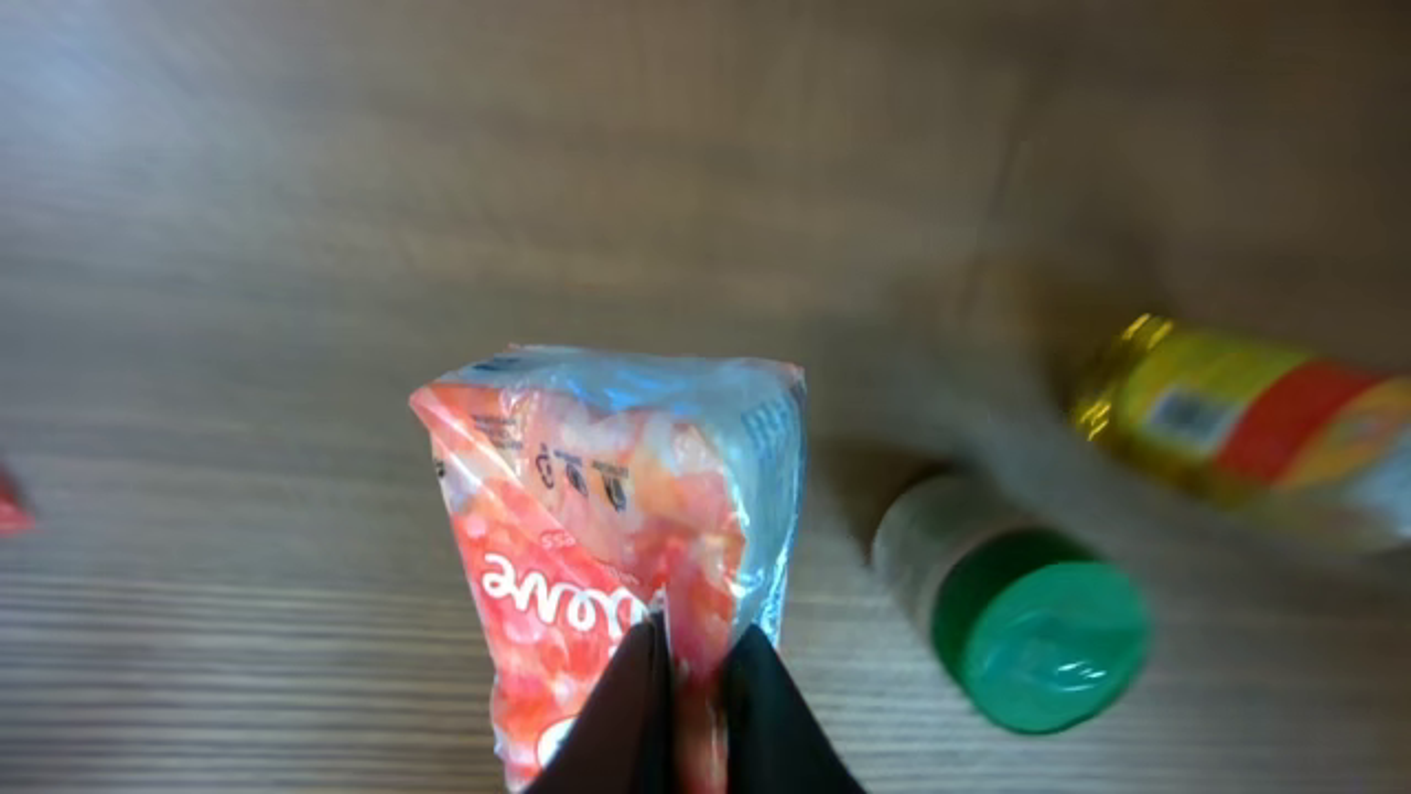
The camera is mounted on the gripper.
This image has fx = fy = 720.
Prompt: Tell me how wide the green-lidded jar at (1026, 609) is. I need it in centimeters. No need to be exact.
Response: 6 cm.

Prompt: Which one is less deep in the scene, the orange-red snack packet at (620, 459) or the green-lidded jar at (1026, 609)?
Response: The orange-red snack packet.

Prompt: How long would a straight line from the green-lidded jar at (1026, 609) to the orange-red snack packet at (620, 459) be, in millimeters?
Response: 190 mm.

